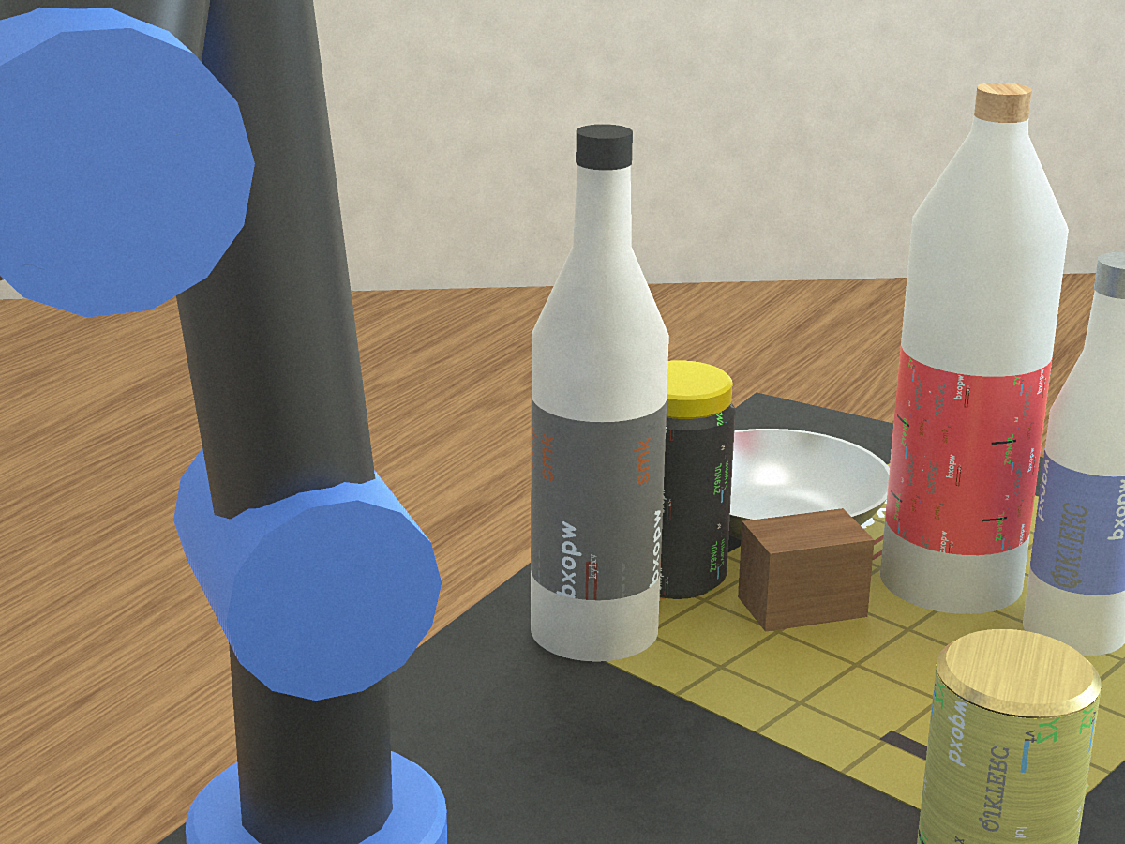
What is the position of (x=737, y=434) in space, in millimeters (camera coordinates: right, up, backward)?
(121, -9, -1254)

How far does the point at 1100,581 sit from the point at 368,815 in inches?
17.91

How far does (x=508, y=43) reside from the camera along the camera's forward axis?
3749 mm

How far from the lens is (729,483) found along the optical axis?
43.28 inches

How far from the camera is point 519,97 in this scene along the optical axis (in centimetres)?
379.6

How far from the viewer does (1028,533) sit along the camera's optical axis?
1106mm

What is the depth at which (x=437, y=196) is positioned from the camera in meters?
3.863

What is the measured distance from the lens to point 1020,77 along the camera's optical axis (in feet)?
12.769

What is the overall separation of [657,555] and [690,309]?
2.821 metres

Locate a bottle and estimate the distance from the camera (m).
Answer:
(974, 369), 1.038 m

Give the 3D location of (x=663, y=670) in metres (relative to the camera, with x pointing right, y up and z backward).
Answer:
(0.058, -0.142, -1.038)

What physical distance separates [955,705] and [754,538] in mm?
273

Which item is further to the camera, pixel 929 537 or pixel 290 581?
pixel 929 537

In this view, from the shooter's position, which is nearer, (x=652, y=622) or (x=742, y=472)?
(x=652, y=622)

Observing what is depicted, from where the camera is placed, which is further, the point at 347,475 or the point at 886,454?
the point at 886,454

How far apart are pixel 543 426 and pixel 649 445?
0.060 m

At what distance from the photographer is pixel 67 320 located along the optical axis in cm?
374.2

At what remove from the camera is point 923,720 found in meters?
0.992
